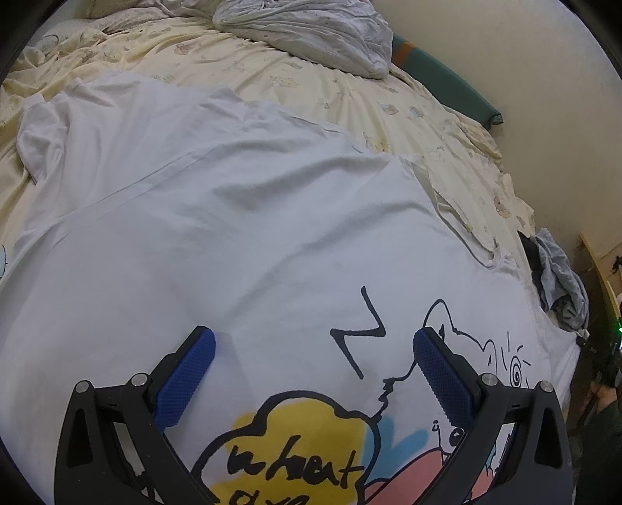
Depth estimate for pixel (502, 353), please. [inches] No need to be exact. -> Roughly 7 in.
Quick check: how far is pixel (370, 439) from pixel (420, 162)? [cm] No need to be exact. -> That's roughly 32 cm.
